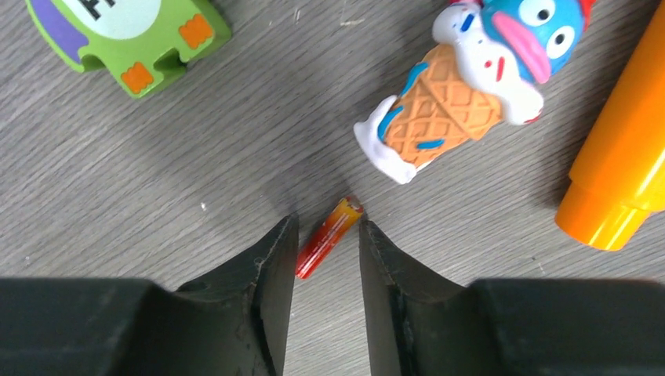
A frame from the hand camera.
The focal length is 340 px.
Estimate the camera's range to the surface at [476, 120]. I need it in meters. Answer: ~0.099 m
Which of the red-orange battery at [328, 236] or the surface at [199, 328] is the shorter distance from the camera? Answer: the surface at [199, 328]
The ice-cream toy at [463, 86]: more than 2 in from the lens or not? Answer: yes
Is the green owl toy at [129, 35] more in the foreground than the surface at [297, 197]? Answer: yes
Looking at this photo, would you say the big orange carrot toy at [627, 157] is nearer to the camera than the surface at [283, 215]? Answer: yes
